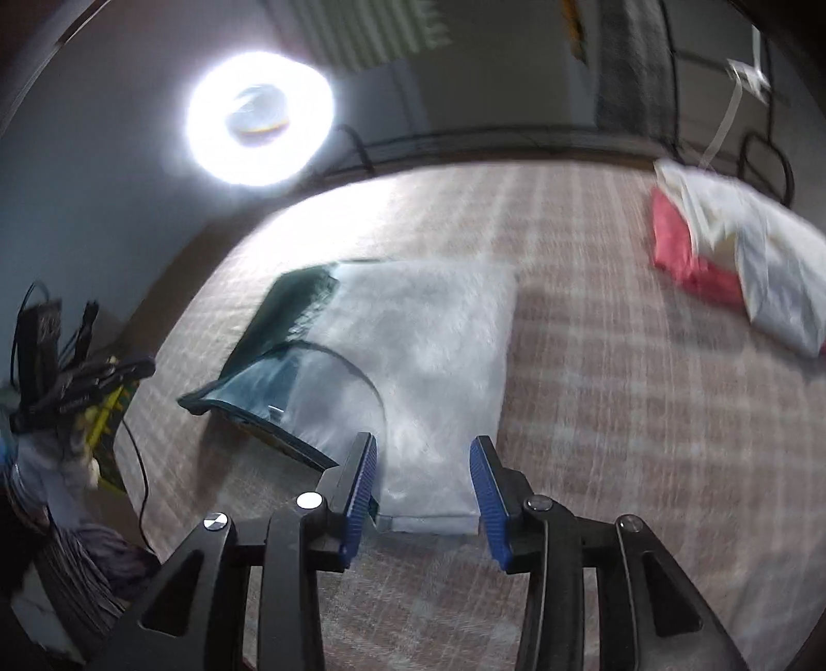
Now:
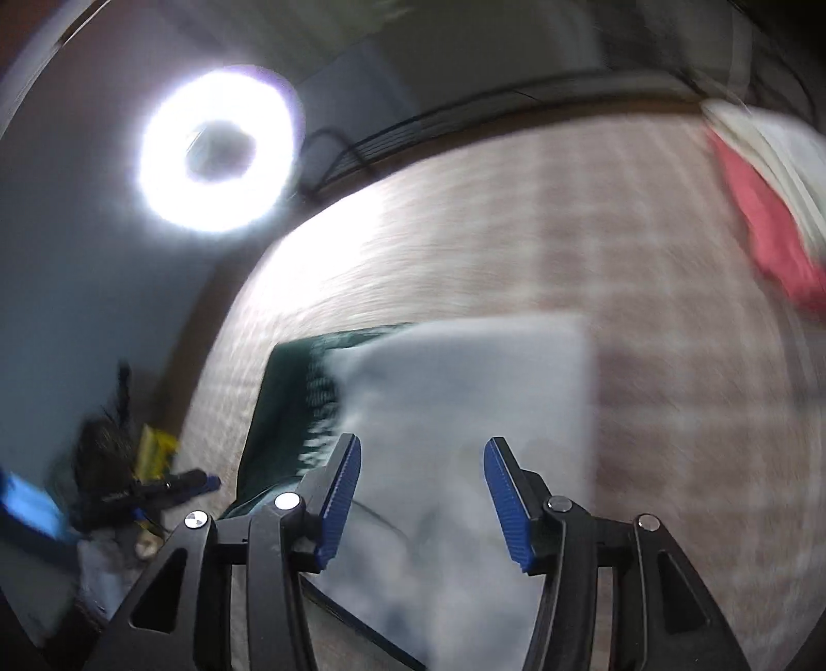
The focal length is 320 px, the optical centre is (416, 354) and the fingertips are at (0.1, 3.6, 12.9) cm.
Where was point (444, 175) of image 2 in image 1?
[439, 183]
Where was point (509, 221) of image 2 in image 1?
[479, 217]
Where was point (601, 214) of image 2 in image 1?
[544, 220]
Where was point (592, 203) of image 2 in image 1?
[541, 213]
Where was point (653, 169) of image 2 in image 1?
[595, 199]
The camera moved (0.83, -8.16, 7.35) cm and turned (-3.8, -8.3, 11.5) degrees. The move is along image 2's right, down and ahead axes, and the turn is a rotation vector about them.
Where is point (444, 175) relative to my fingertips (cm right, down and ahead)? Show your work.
In image 1: (439, 183)
Lens distortion: too large to triangulate
Depth ≈ 28.3 cm
Right of the camera ≈ 2.8 cm
Down from the camera ≈ -17.9 cm
From the fingertips = (right, down, depth) - fingertips = (2.8, -17.9, 28.3) - (0.1, 3.6, 12.9) = (2.7, -21.5, 15.4) cm
Is that point where the fingertips would close? no
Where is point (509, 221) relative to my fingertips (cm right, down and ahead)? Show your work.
In image 1: (479, 217)
Lens distortion: too large to triangulate
Depth ≈ 21.6 cm
Right of the camera ≈ 6.9 cm
Down from the camera ≈ -9.9 cm
From the fingertips = (right, down, depth) - fingertips = (6.9, -9.9, 21.6) - (0.1, 3.6, 12.9) = (6.8, -13.5, 8.7) cm
Is that point where the fingertips would close? no
